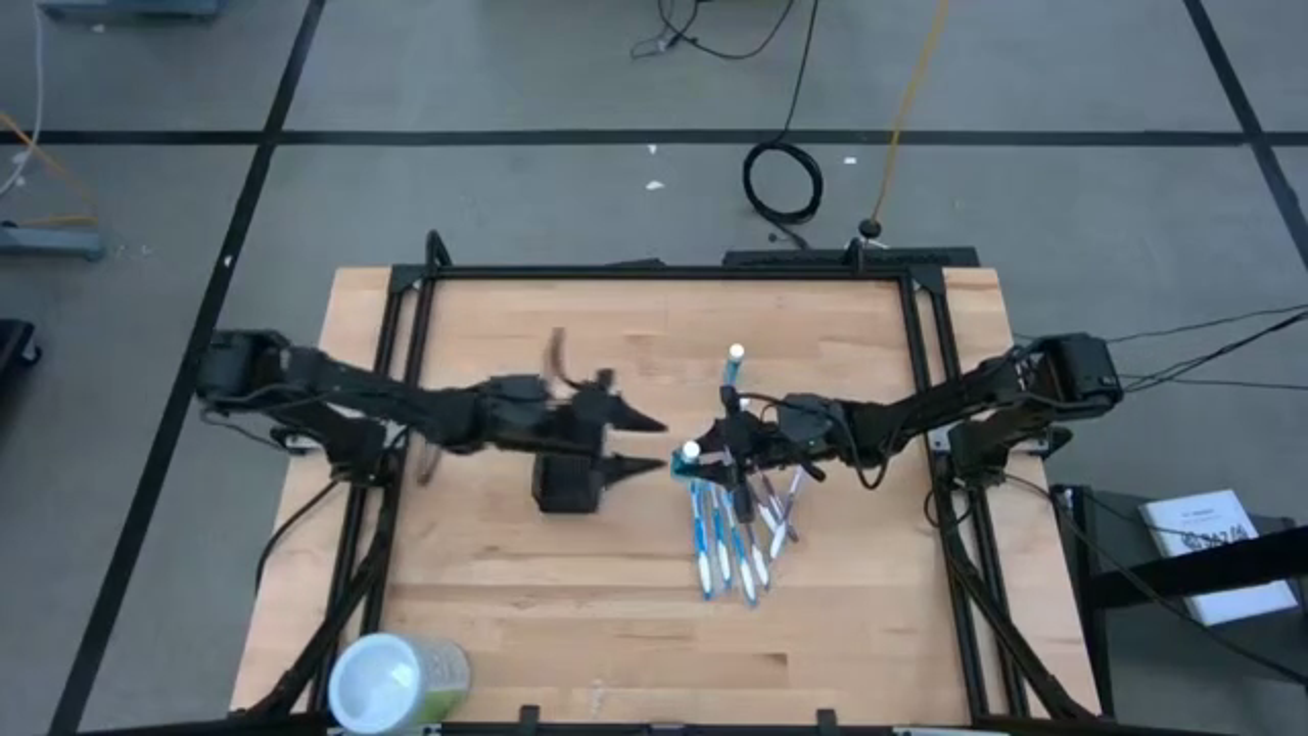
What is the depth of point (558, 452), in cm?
79.5
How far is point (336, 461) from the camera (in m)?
0.890
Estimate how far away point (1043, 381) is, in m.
0.724
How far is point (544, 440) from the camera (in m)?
0.783
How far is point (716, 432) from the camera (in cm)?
84.2
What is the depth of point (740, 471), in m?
0.836
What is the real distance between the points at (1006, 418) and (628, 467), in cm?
47.6
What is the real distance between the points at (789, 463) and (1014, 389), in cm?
27.1
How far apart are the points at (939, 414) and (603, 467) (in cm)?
39.0
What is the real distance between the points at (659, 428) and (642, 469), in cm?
6.3
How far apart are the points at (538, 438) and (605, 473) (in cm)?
9.1
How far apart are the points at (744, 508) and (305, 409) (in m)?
0.547
